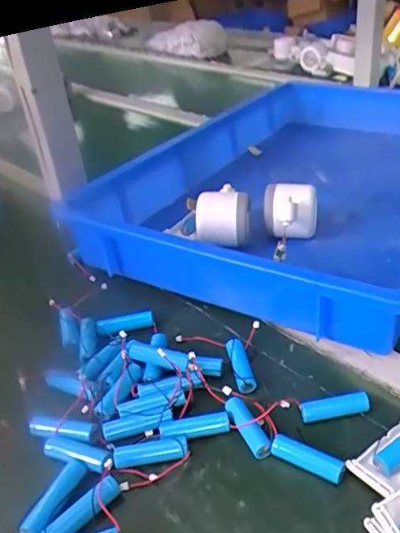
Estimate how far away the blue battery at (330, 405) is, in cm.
36.9
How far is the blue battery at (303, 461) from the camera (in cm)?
33.6
